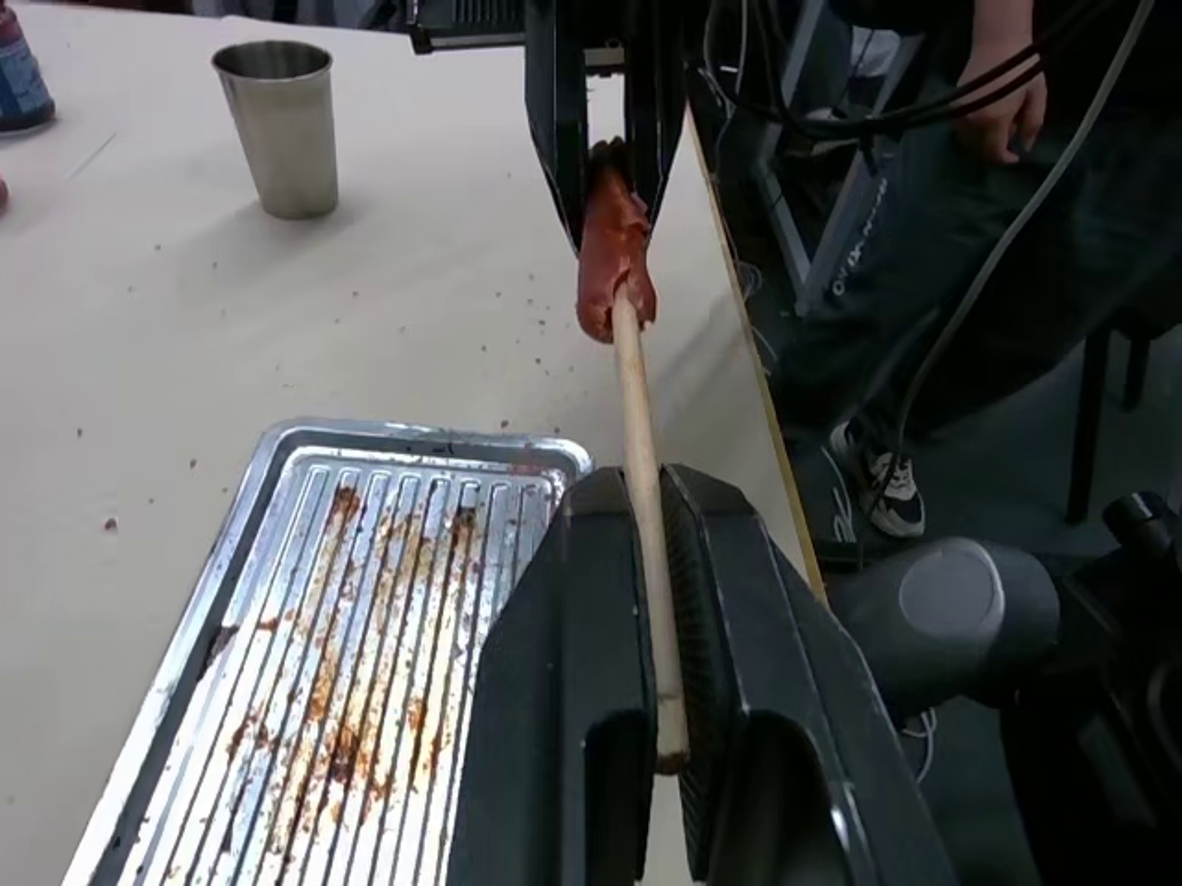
Let me know the length of the cup at (281,126).
[A] 57 mm [B] 96 mm
-> [B] 96 mm
What's the grasp width for the cup at (281,126)?
[A] 260 mm [B] 151 mm [C] 51 mm [D] 88 mm
-> [C] 51 mm
For this image, determine the depth of the cup at (281,126).
[A] 265 mm [B] 391 mm [C] 180 mm
-> [B] 391 mm
